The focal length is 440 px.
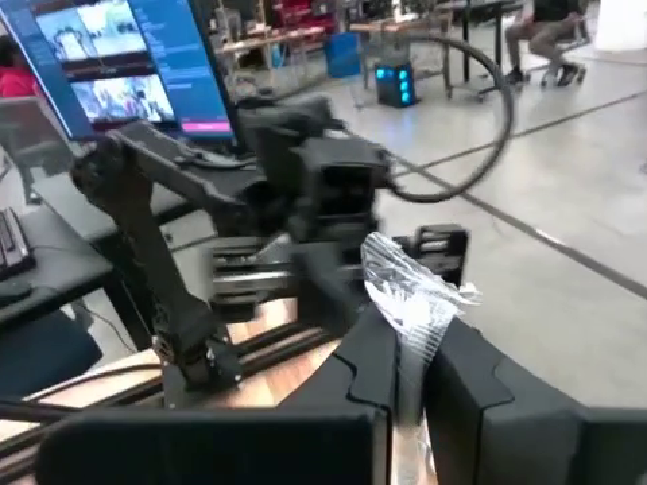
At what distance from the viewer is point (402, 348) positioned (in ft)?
0.277

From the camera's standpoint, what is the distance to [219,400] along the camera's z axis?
2.382 ft

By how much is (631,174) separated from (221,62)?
3038 mm

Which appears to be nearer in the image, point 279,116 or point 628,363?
point 279,116

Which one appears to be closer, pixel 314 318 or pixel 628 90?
pixel 314 318

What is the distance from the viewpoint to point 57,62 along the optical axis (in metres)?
1.203

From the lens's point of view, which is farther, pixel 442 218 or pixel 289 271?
pixel 442 218

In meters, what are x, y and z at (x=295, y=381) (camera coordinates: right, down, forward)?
(-0.044, 0.230, 0.731)

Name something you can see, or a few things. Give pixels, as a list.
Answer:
- crinkled clear wrapping (407, 303)

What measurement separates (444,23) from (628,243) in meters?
3.641

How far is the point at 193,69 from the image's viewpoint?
95.3cm

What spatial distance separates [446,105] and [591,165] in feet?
6.780

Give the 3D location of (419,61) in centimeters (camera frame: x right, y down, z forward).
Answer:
(123.5, -231.4, 551.4)

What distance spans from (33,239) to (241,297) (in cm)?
117.0

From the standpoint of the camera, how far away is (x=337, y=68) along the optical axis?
244.07 inches

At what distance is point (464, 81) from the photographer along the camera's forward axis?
519.8 centimetres

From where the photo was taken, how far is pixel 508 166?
3.287 metres

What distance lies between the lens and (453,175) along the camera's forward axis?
10.865 ft
